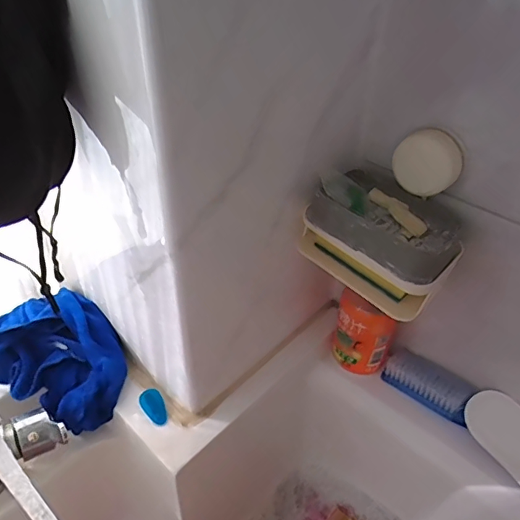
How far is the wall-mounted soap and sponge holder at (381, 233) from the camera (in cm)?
43.6
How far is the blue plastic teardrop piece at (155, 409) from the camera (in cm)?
48.3
